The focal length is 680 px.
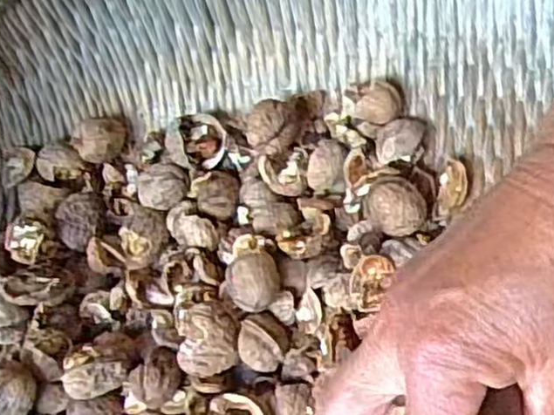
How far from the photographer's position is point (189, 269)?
1.345ft

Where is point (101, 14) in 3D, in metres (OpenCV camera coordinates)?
(-0.112, -0.124, 0.440)

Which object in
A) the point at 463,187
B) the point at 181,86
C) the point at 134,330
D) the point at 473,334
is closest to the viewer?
the point at 473,334

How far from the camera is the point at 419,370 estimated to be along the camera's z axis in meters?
0.211

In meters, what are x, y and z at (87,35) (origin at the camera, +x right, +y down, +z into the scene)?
(-0.124, -0.113, 0.452)

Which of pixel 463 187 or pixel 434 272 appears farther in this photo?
pixel 463 187

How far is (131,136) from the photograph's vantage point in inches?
19.03

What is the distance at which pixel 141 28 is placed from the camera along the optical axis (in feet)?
1.457

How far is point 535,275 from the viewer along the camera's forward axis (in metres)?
0.204

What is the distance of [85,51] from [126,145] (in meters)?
0.068

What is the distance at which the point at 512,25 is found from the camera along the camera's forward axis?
0.366 metres

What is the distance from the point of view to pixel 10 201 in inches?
18.84

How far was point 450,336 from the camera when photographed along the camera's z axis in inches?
8.17

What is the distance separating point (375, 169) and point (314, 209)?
1.65 inches

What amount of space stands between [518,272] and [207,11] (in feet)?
0.950

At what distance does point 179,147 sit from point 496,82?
0.194 m

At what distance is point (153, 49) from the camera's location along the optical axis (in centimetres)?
45.5

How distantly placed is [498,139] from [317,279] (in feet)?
0.413

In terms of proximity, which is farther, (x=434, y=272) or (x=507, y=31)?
(x=507, y=31)

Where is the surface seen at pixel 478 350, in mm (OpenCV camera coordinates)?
(61, 43, 206)

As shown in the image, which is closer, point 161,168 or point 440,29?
point 440,29

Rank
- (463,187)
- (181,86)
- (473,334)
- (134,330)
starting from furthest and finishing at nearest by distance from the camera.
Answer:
(181,86), (134,330), (463,187), (473,334)

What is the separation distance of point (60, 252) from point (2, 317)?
0.208 ft
